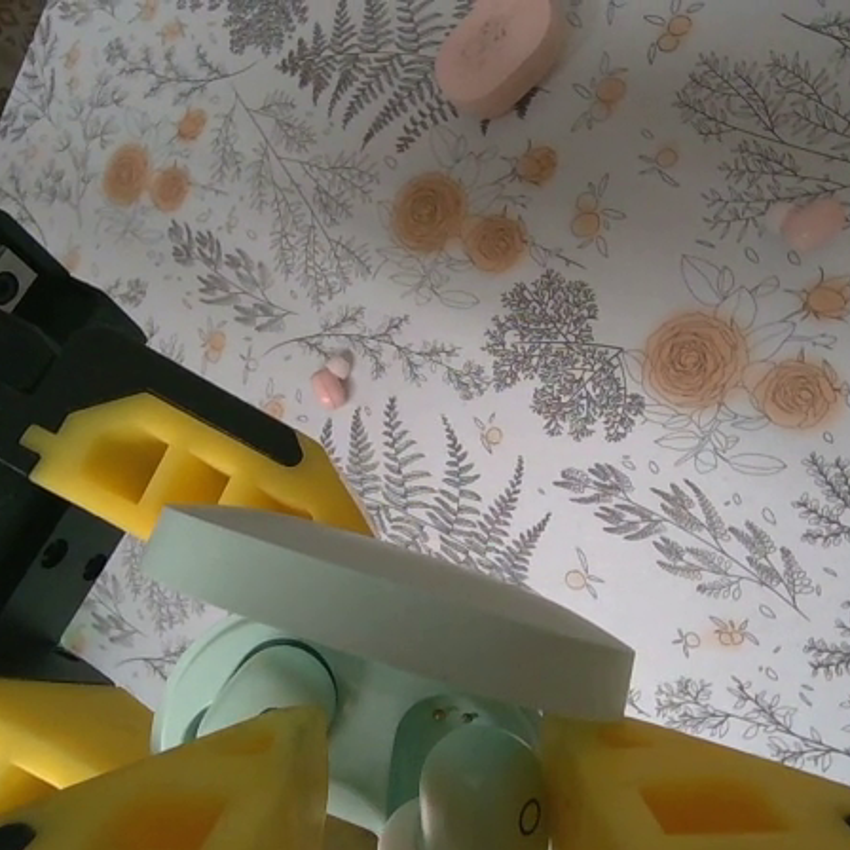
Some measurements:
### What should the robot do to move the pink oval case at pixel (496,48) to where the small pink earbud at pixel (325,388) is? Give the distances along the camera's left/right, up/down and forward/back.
left by 81 millimetres; down by 147 millimetres; forward by 42 millimetres

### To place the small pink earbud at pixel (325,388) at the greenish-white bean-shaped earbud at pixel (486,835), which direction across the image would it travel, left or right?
right

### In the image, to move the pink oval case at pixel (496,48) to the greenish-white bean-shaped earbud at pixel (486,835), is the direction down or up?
down

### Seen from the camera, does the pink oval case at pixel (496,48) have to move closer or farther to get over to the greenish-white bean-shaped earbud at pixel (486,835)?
closer

